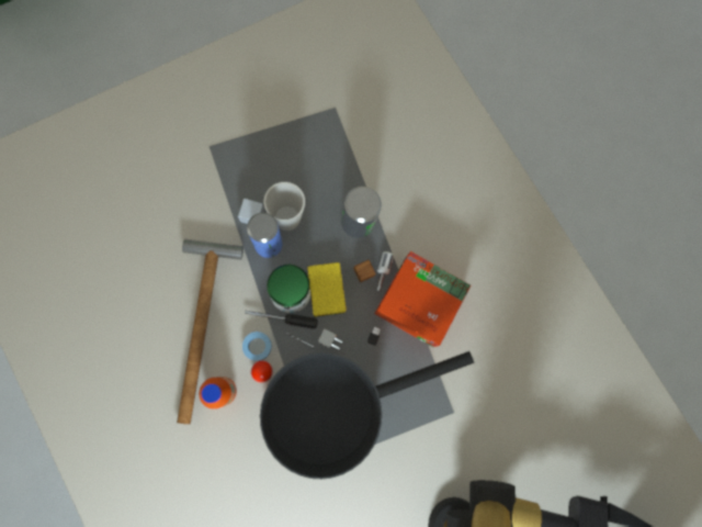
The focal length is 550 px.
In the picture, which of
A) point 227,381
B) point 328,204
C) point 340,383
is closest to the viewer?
point 227,381

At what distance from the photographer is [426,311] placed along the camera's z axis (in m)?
0.991

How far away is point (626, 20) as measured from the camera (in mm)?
2174

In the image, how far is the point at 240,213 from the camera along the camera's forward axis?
3.371 feet

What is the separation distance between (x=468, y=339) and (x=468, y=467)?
232 mm

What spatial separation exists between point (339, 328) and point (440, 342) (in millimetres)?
191

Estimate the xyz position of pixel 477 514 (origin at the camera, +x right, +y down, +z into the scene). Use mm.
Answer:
(193, 382, 831)

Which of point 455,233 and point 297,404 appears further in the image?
point 455,233

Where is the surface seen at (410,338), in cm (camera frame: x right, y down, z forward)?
(11.4, 14.3, 104.1)

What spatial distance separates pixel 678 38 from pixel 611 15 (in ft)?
0.925

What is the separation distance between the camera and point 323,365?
1.016 m

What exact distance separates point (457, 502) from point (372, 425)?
20.0 centimetres

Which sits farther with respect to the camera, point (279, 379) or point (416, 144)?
point (416, 144)

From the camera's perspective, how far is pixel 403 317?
38.82 inches

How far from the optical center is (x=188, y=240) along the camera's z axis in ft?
3.358

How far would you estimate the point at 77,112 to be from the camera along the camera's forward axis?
1085 millimetres

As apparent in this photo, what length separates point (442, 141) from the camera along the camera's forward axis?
1.127 m

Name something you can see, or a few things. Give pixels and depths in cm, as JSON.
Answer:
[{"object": "can", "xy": [289, 288], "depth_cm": 93.3}, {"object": "cube", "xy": [364, 270], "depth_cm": 102.9}, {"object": "sponge", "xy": [327, 289], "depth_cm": 101.8}, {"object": "ball", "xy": [261, 371], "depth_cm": 97.2}]
